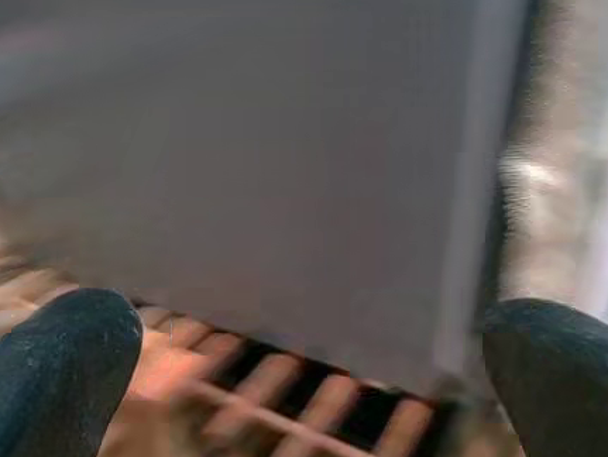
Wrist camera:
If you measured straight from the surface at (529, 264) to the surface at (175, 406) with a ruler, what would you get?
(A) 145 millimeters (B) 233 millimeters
(B) 233 millimeters
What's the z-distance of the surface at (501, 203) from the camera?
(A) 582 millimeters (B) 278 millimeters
(B) 278 millimeters
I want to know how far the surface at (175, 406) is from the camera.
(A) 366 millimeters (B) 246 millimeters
(A) 366 millimeters
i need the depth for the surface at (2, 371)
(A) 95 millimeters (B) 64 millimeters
(B) 64 millimeters
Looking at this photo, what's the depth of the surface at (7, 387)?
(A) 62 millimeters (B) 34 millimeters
(A) 62 millimeters
